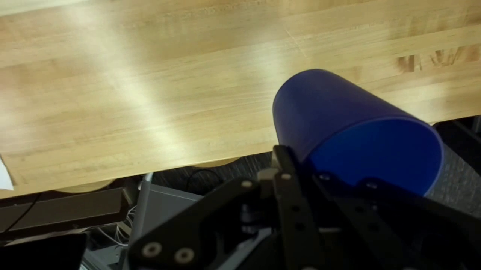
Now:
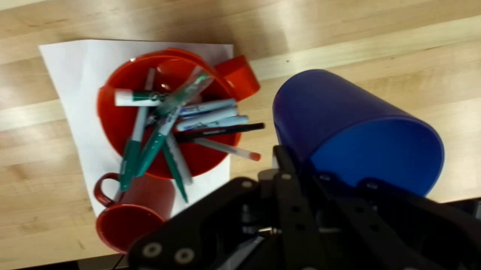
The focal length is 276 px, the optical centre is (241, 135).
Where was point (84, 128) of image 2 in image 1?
out of view
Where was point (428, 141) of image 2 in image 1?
on the gripper
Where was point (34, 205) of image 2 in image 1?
out of view
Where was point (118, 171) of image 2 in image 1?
out of view
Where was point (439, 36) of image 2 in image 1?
out of view
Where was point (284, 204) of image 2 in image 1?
on the gripper
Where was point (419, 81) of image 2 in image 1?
[153, 28]
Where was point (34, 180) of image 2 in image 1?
out of view
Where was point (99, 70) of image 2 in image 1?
out of view
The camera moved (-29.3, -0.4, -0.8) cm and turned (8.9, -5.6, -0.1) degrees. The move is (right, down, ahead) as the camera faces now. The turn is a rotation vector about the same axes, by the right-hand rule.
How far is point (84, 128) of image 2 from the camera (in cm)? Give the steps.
Same point in image 1: out of view, so can't triangulate
Estimated depth ≈ 35.8 cm
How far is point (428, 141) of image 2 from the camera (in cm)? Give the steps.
Same point in image 1: it moves with the camera, so can't triangulate
Estimated depth ≈ 15.4 cm
